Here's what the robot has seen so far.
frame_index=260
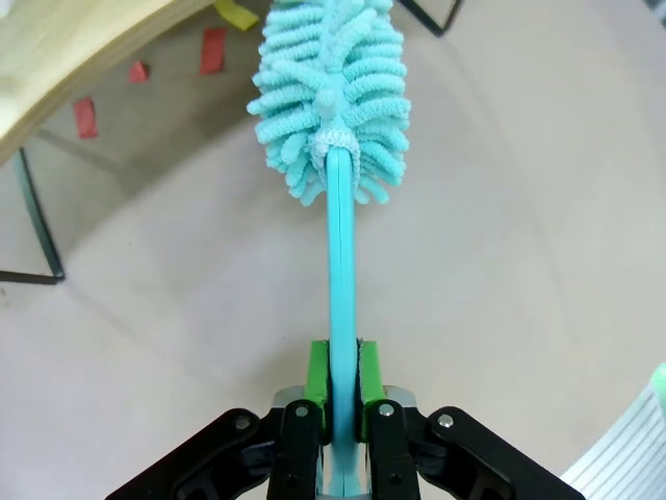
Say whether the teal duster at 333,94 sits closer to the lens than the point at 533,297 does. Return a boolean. true
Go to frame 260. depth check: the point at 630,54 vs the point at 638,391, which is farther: point at 630,54
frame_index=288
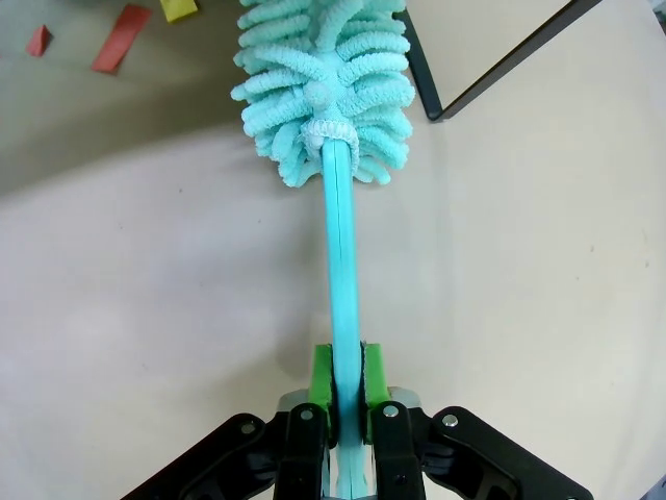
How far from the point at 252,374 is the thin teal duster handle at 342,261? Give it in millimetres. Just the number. 98
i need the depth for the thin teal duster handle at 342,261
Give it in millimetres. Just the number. 129
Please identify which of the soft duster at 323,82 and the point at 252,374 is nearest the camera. soft duster at 323,82
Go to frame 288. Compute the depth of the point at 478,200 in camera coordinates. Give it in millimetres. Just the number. 219
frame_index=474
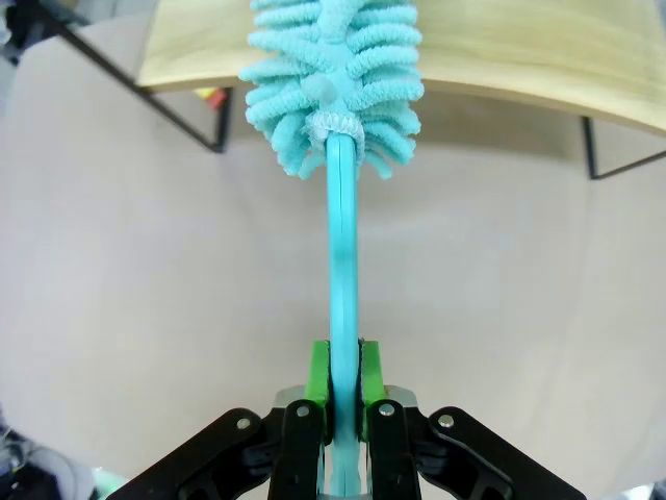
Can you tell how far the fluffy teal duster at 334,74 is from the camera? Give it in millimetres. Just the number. 126
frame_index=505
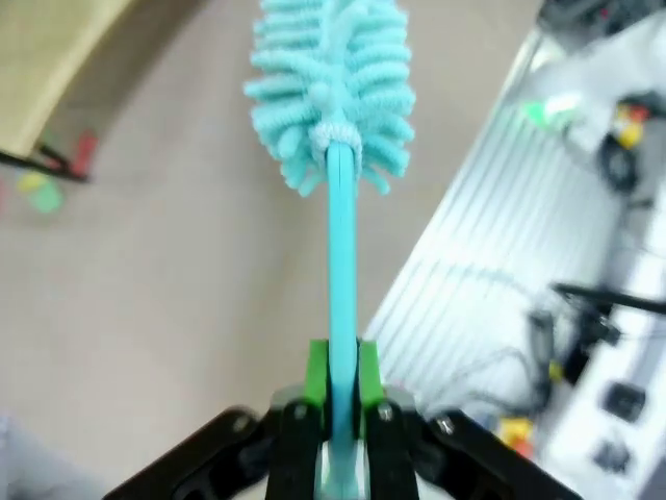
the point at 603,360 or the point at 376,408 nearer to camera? point at 376,408
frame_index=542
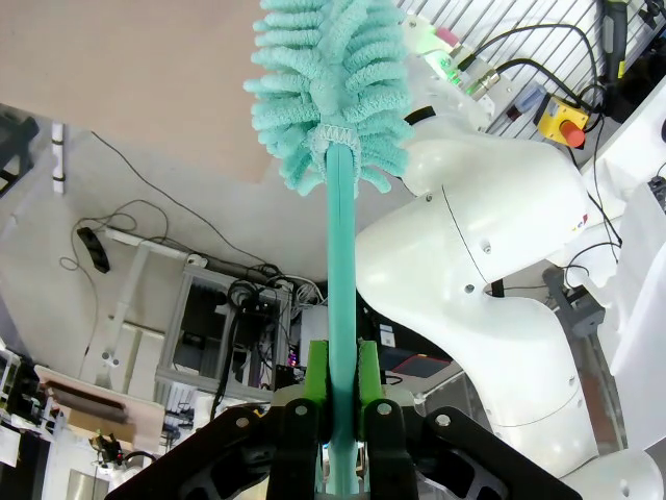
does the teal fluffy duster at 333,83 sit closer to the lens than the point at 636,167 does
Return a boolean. true
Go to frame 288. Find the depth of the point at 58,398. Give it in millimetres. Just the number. 166
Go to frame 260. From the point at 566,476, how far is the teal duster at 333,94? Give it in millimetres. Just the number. 574
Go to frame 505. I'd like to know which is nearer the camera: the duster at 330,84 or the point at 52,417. duster at 330,84
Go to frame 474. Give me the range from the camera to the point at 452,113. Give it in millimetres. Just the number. 352
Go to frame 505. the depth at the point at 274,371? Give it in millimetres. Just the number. 456
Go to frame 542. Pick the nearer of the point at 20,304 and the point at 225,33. point at 225,33
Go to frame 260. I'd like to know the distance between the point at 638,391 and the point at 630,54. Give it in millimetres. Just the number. 394
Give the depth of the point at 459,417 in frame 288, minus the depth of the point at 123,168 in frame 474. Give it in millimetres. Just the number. -270
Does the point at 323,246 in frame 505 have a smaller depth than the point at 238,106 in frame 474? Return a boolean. false
